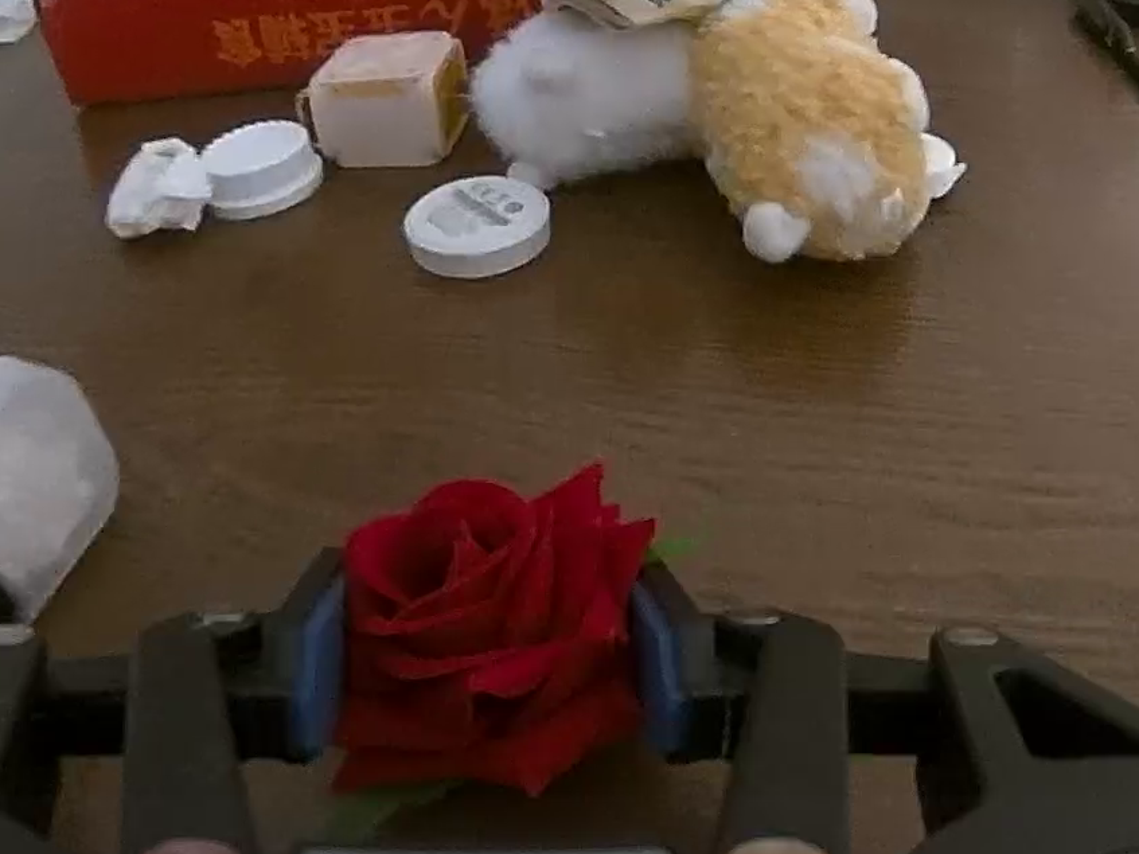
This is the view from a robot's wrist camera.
1. To centre the cream cube located at (383,100) in the photo, should the cream cube located at (383,100) be slid right or left, as seen from the camera? Return JSON.
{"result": "right"}
2. If a hand at the photo's centre retreats from the white lid, does it go left or right? Return JSON.
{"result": "right"}
